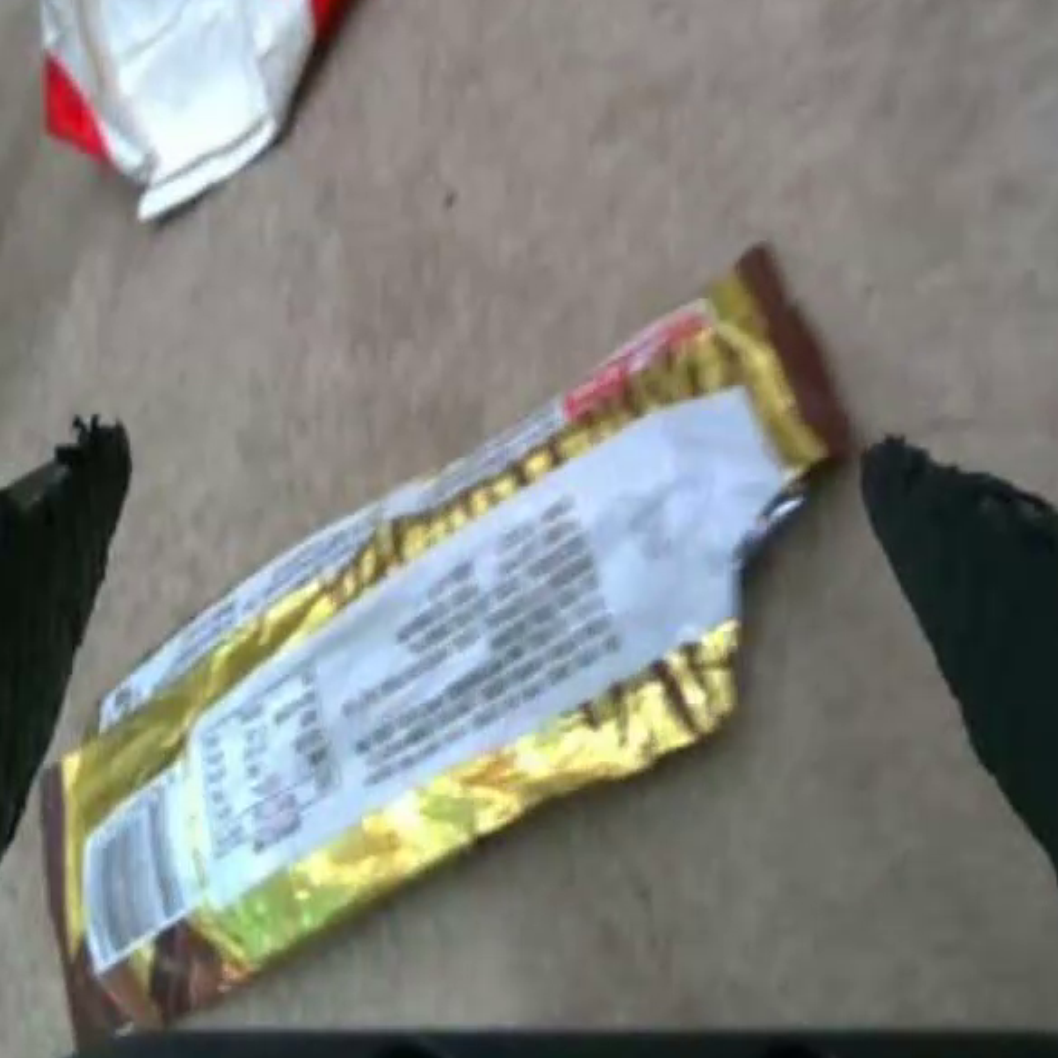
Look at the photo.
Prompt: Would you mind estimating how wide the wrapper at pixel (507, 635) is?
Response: Approximately 0.077 metres.

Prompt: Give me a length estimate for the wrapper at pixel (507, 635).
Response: Approximately 0.212 metres.

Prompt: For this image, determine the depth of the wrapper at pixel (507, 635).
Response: Approximately 0.187 metres.

